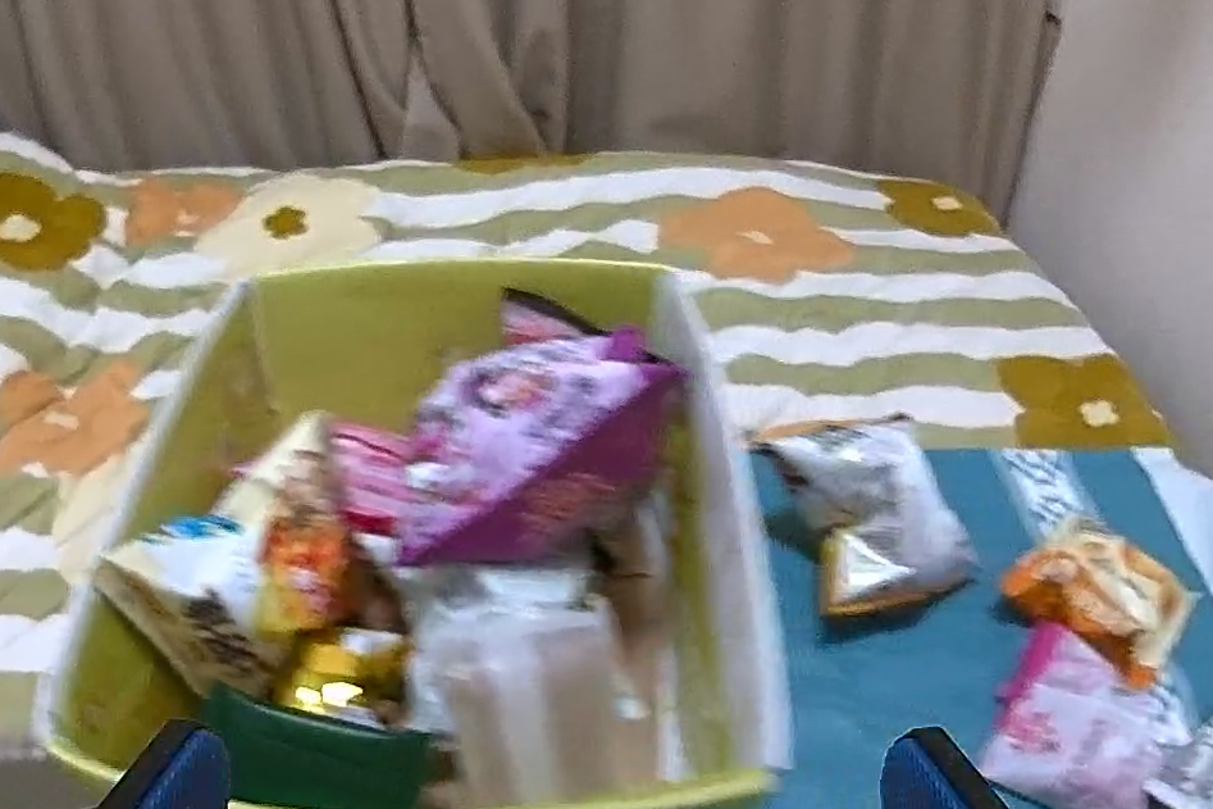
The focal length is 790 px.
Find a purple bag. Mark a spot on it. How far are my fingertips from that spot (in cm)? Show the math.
Where the fingertips would meet: pixel (554, 728), depth: about 13.1 cm
Purple bag: pixel (547, 442), depth: about 32.2 cm
Forward = object depth - fingertip depth = 32.2 - 13.1 = 19.1 cm
Right of the fingertips: about -0.3 cm
Down from the fingertips: about -6.7 cm
Straight-line distance = sqrt(forward^2 + right^2 + down^2) = sqrt(19.1^2 + (-0.3)^2 + (-6.7)^2) = 20.2 cm
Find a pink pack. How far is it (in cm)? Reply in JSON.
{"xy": [1079, 737], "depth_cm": 33.7}
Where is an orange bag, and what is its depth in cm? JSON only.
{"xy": [1104, 590], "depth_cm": 38.4}
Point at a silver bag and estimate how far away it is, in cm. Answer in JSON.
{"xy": [880, 519], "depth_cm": 39.9}
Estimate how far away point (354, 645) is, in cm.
34.7
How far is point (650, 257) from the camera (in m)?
1.096
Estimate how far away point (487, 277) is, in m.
0.450
